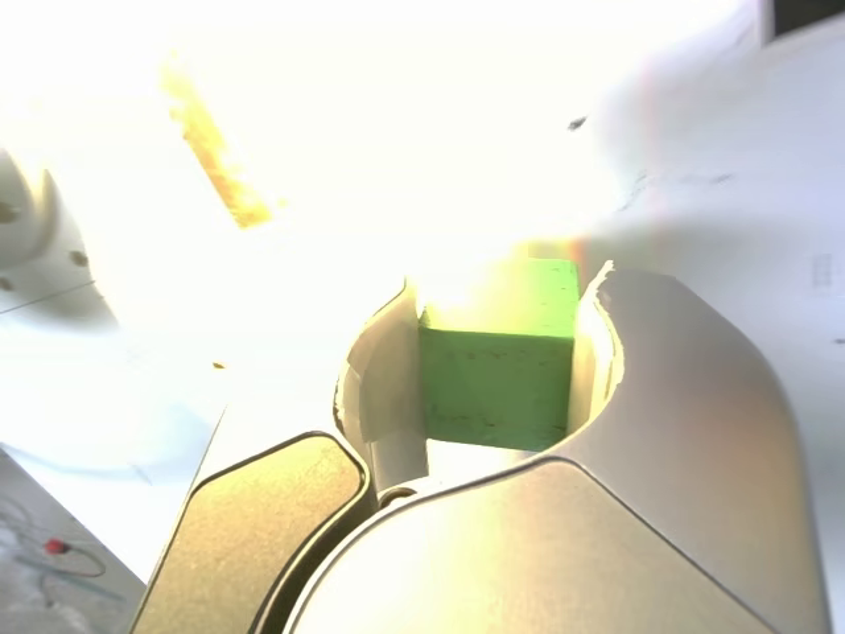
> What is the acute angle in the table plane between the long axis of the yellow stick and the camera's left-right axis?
64°
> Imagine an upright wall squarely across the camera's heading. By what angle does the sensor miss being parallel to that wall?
54°
